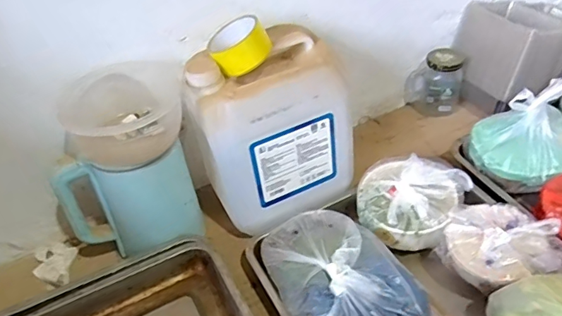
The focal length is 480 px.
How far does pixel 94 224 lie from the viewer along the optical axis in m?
0.876

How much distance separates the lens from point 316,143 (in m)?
0.743

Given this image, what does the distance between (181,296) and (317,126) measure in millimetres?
323

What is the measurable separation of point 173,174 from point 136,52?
0.193 meters

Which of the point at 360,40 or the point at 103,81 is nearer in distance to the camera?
the point at 103,81

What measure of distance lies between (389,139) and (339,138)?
0.849ft

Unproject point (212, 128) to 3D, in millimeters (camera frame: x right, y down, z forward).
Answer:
(-96, -41, 675)

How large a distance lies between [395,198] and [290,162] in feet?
0.570

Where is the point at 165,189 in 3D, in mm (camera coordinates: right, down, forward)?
(-175, 47, 734)

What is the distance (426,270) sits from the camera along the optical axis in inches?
29.47

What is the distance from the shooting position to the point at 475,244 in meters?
0.677

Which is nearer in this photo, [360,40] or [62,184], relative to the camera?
[62,184]

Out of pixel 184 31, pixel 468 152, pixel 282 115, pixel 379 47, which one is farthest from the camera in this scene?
pixel 379 47

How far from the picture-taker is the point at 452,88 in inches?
38.52

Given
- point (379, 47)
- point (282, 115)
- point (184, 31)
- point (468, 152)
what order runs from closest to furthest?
1. point (282, 115)
2. point (184, 31)
3. point (468, 152)
4. point (379, 47)

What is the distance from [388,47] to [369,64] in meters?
0.047

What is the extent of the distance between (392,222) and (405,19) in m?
0.415

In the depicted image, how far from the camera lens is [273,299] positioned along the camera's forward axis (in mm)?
692

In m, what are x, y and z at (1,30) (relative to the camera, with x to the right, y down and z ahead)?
(-0.375, -0.171, 0.650)

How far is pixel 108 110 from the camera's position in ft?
2.390

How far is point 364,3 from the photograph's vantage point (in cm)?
87.5

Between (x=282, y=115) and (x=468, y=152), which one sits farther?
(x=468, y=152)

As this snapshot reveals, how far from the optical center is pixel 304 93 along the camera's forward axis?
681 millimetres
